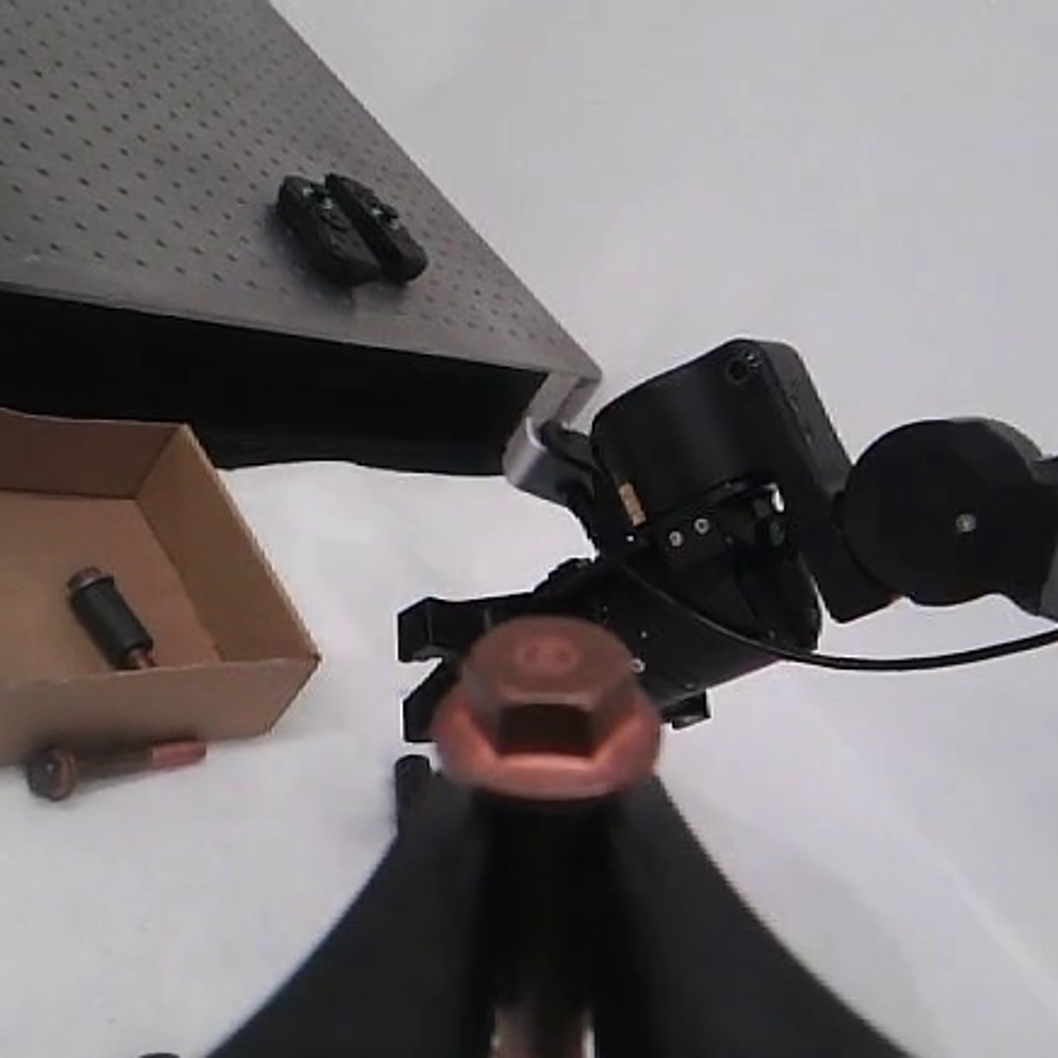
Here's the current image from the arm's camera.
object width the copper-coloured hex-head bolt near (547,717) (centimeters):
1.8
